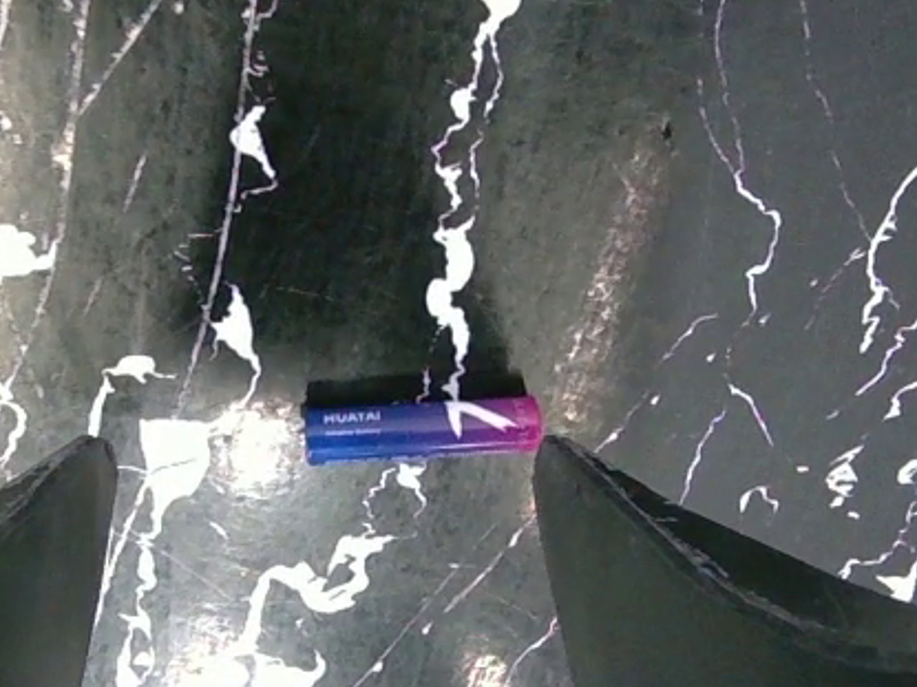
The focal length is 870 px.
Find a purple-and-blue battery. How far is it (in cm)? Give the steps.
Location: (498, 425)
Endpoints: (307, 436), (543, 423)
Apparent span = sqrt((543 - 307)^2 + (436 - 423)^2) = 236 px
Physical span ≈ 4.3 cm
Depth = focal length * physical span / apparent span = 870 * 4.3 / 236 = 15.9 cm
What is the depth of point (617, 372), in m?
0.163
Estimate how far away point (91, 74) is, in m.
0.138
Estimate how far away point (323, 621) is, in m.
0.184
